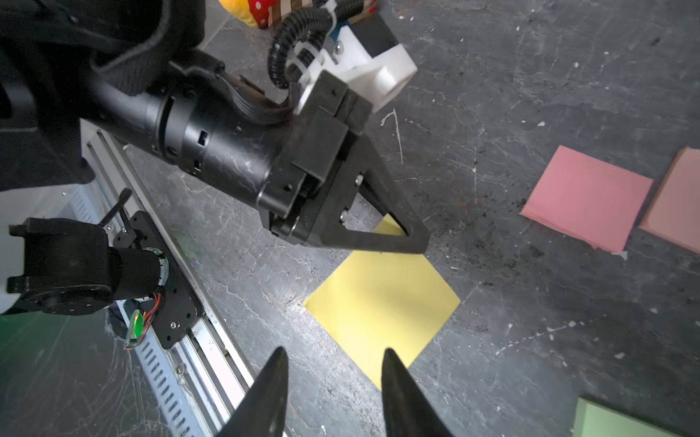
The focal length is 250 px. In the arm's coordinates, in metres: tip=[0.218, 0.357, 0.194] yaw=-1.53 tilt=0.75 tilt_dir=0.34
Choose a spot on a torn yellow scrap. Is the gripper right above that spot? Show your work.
Torn yellow scrap: at (385, 302)
Spot straight below the gripper: (363, 333)
Error right in the image ≈ 0.013 m
Error up in the image ≈ 0.016 m
Image right, in the arm's axes = (cos(yaw), sin(yaw)) = (cos(-1.53), sin(-1.53)) = (0.041, -0.999)
Image up, in the arm's axes = (-sin(yaw), cos(yaw)) = (0.999, 0.041)
Move = error right * image right + error up * image up = 0.013 * (0.041, -0.999) + 0.016 * (0.999, 0.041) = (0.017, -0.012) m
Goal = tip + move = (0.218, 0.357) + (0.017, -0.012) = (0.235, 0.345) m
Length of the move = sqrt(0.017^2 + (-0.012)^2) = 0.021 m
Lined up (within 0.02 m)? 0.021 >= 0.02, so no
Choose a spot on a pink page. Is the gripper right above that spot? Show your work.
Pink page: at (587, 197)
Spot straight below the gripper: (363, 333)
Error right in the image ≈ 0.194 m
Error up in the image ≈ 0.102 m
Image right, in the arm's axes = (cos(yaw), sin(yaw)) = (cos(-1.53), sin(-1.53)) = (0.041, -0.999)
Image up, in the arm's axes = (-sin(yaw), cos(yaw)) = (0.999, 0.041)
Move = error right * image right + error up * image up = 0.194 * (0.041, -0.999) + 0.102 * (0.999, 0.041) = (0.110, -0.190) m
Goal = tip + move = (0.218, 0.357) + (0.110, -0.190) = (0.328, 0.167) m
Length of the move = sqrt(0.110^2 + (-0.190)^2) = 0.220 m
Lined up (within 0.02 m)? 0.220 >= 0.02, so no
